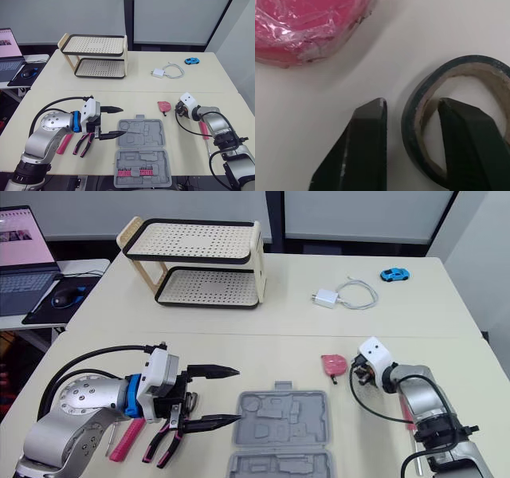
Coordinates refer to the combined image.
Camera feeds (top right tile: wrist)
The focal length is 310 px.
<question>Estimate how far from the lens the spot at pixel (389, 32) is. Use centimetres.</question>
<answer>10.6</answer>
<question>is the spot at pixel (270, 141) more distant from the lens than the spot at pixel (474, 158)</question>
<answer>Yes.</answer>
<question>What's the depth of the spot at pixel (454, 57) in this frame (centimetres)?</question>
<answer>10.7</answer>
